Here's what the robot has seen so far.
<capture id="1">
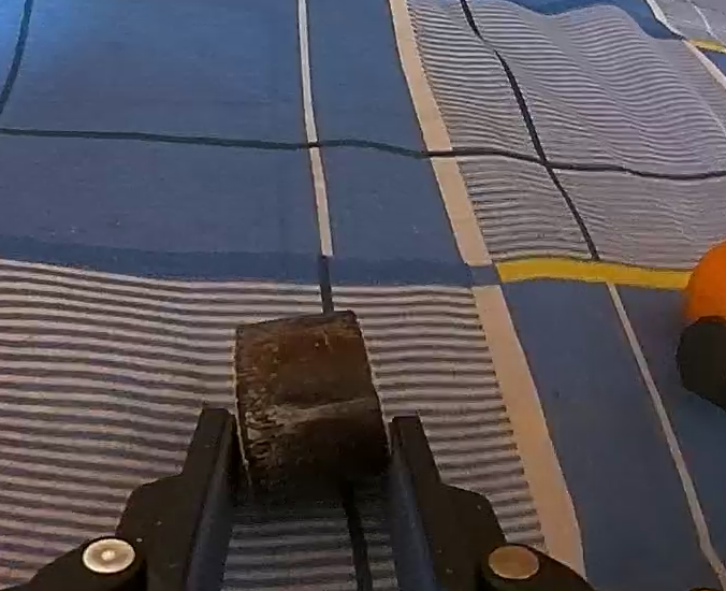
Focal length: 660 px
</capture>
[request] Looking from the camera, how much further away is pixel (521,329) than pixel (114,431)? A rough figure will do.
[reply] Around 4 centimetres
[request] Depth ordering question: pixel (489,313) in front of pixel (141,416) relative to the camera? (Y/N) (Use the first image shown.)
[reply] N
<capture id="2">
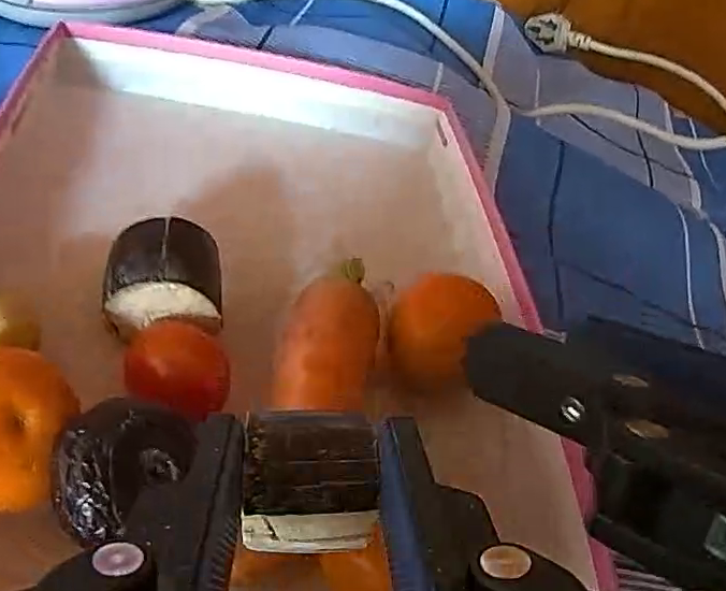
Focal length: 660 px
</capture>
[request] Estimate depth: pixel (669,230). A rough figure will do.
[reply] Around 37 centimetres
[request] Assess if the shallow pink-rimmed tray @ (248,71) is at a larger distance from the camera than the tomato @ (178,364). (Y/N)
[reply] Y
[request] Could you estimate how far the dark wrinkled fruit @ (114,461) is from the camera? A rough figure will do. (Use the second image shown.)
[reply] Around 13 centimetres
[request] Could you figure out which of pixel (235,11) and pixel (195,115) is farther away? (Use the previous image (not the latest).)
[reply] Pixel (235,11)
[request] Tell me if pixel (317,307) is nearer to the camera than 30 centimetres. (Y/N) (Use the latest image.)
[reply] Y
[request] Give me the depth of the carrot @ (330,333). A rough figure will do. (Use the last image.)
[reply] Around 19 centimetres
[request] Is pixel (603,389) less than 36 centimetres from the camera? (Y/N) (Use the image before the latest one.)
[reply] Y
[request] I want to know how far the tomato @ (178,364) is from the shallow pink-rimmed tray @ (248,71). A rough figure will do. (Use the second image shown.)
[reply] Around 16 centimetres
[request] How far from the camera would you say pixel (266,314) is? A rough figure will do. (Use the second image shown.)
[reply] Around 22 centimetres
